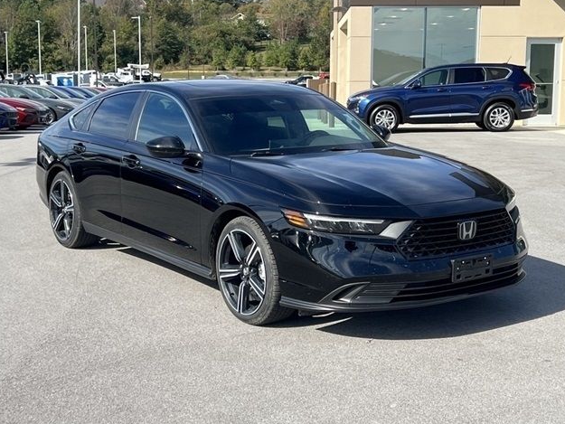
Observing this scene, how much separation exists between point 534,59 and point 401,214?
22.9m

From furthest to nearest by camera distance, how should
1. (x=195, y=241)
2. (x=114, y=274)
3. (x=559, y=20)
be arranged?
(x=559, y=20) → (x=114, y=274) → (x=195, y=241)

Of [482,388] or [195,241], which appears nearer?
[482,388]

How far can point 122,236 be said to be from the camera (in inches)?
265

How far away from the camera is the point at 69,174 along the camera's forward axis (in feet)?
24.7

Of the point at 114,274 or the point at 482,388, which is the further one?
the point at 114,274

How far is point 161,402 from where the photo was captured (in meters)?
4.08

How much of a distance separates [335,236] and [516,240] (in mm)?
1318

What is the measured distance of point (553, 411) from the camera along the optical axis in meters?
3.87

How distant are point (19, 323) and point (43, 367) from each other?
0.99m

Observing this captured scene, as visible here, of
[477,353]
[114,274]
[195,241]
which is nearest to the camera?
[477,353]

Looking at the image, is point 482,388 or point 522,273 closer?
point 482,388

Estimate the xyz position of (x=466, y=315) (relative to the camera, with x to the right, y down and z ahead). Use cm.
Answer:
(121, 69, 533)

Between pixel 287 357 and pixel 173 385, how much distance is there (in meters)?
0.72

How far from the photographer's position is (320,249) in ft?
15.5

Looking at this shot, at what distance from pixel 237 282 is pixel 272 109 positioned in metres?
1.51

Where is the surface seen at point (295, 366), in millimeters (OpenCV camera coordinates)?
(71, 869, 4522)

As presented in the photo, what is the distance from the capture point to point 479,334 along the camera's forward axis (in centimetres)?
497

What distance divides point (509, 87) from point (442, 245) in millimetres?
16336

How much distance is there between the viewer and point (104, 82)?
66304 millimetres

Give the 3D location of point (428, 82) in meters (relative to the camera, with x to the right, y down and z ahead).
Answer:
(3.72, -3.28, 20.39)

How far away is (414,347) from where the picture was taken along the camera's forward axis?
188 inches

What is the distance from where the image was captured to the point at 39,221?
935 centimetres
